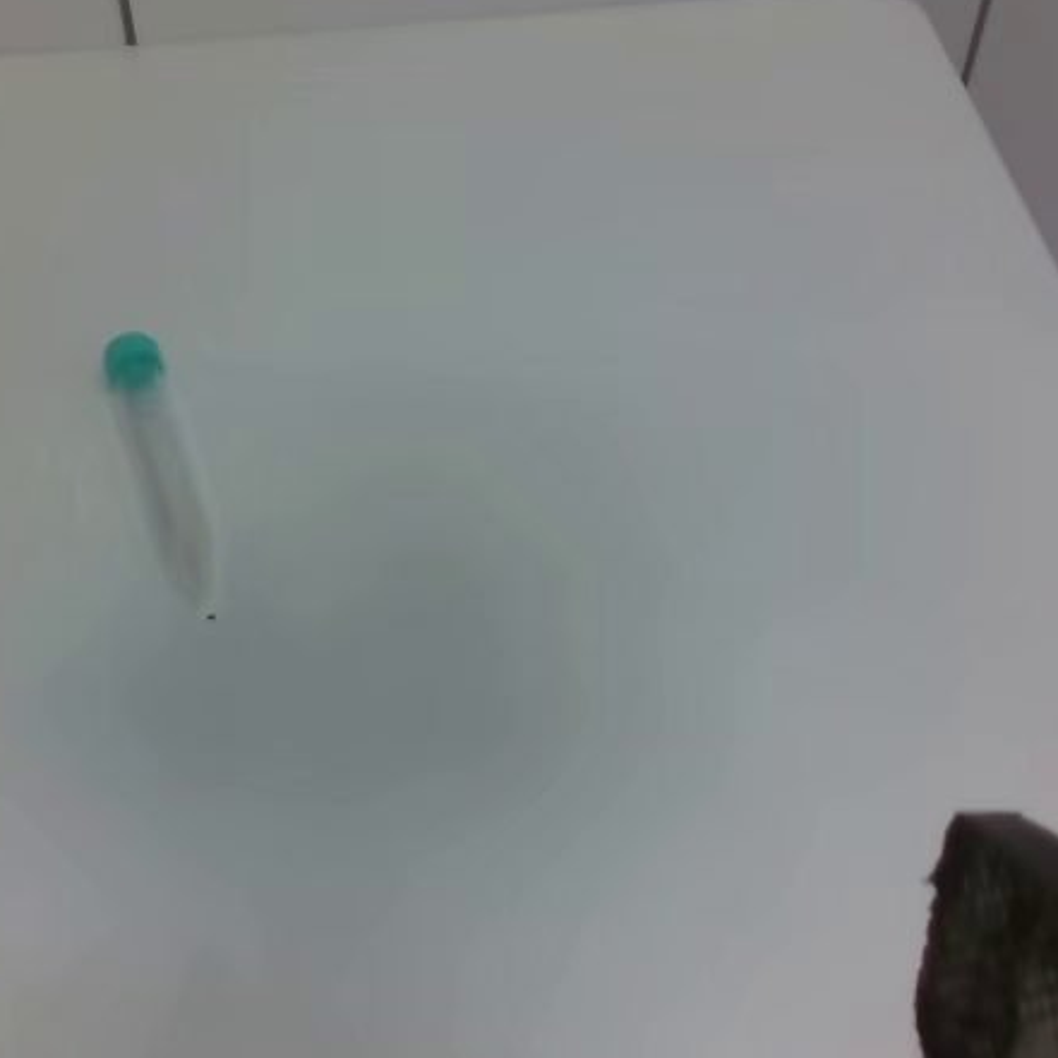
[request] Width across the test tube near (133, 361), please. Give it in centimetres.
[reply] 2.0 centimetres wide.
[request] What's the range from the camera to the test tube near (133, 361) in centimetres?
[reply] It's about 52.0 centimetres away.
